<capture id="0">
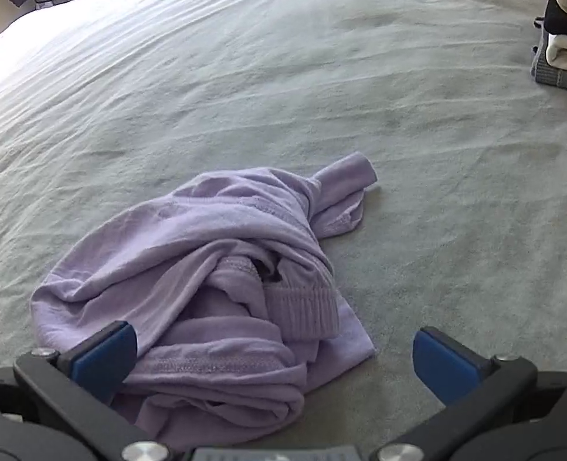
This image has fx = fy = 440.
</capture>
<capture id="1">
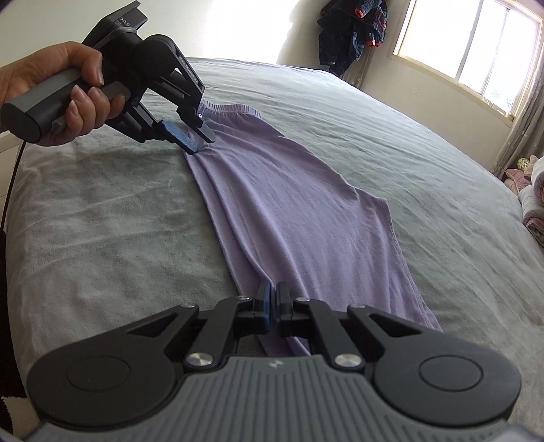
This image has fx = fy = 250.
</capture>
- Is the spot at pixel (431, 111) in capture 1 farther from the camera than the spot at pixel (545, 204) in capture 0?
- Yes.
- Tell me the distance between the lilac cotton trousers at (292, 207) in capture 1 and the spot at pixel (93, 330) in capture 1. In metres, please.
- Approximately 0.197 m.
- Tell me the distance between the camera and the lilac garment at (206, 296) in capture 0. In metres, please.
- Approximately 0.186 m.
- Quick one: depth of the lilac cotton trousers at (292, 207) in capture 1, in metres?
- Approximately 0.243 m.
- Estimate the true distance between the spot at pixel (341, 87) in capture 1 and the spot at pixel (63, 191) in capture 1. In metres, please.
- Approximately 1.423 m.
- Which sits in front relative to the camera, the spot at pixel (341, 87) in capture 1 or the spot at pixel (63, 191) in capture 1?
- The spot at pixel (63, 191) in capture 1.
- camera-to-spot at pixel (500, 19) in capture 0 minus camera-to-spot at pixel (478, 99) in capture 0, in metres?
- Approximately 0.102 m.
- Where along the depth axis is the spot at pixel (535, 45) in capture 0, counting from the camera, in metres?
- Approximately 0.369 m.
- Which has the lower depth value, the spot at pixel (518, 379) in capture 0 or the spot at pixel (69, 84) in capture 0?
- The spot at pixel (518, 379) in capture 0.
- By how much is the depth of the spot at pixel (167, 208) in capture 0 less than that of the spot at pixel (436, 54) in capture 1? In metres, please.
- 1.428 m.
